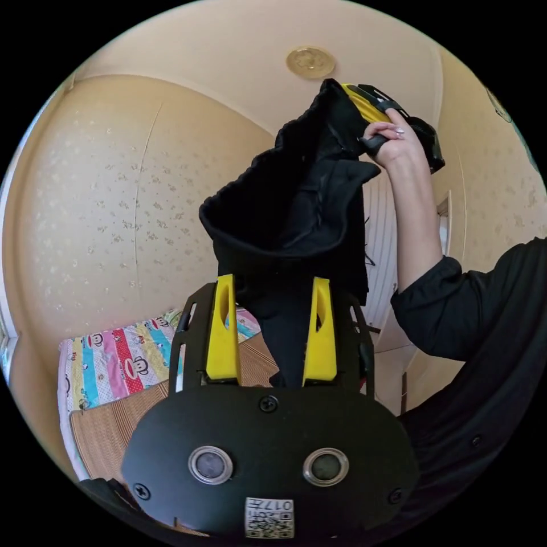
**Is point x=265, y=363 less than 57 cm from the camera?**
no

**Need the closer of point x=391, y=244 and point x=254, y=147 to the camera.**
point x=254, y=147

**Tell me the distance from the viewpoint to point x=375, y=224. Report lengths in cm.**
226

